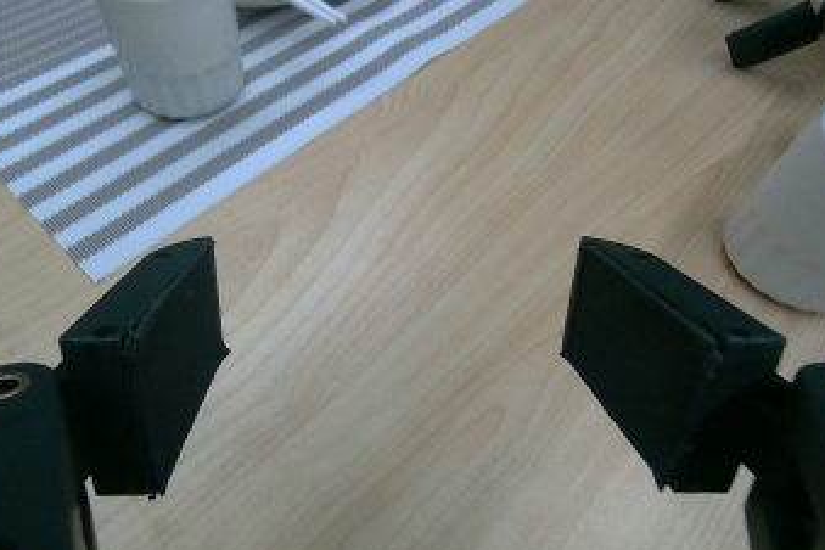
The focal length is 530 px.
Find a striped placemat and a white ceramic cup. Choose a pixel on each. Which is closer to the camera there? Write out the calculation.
Striped placemat: at (113, 174), depth ≈ 26.1 cm
White ceramic cup: at (801, 234), depth ≈ 20.4 cm
Depths: 20.4 < 26.1
Answer: white ceramic cup
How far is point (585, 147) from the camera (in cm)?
28.2
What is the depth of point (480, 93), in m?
0.30
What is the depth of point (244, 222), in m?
0.25
